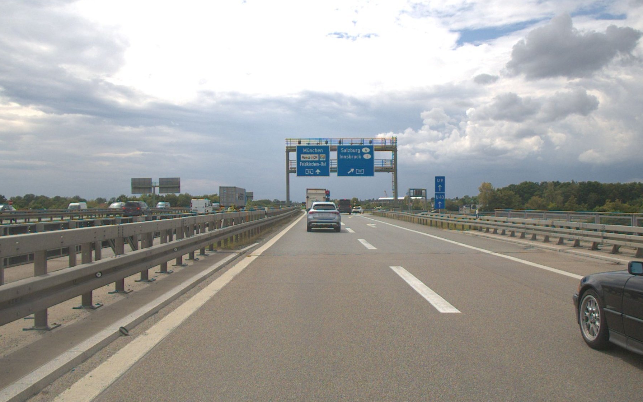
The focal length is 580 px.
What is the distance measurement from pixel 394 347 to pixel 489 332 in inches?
54.4

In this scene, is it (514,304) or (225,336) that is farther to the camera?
(514,304)

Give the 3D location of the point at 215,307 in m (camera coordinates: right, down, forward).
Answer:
(-1.56, 1.49, 8.52)

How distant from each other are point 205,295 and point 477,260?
8.66m

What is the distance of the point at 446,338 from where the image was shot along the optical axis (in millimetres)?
6533

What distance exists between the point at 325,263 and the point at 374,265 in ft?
4.03

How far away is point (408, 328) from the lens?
712 centimetres

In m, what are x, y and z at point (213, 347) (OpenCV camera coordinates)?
(-1.17, 1.51, 6.28)

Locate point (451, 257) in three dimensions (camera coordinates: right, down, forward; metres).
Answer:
(3.70, 1.53, 16.43)

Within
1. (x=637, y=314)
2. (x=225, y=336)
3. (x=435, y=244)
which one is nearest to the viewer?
(x=637, y=314)

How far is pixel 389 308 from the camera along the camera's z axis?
8.51 meters

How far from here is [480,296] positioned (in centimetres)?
964

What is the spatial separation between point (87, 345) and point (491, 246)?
57.3 ft

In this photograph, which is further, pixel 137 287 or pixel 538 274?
pixel 538 274

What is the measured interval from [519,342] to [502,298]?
3.13 m

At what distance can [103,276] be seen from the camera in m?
7.37

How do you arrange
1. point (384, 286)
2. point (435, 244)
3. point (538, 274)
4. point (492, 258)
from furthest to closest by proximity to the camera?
point (435, 244) → point (492, 258) → point (538, 274) → point (384, 286)

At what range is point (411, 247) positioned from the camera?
20708 millimetres

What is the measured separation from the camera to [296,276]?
39.5 ft

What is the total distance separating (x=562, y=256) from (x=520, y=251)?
1.87 m

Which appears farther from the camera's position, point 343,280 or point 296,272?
point 296,272

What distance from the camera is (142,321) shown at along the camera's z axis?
24.0 ft

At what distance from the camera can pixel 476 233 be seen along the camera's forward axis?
30157 mm
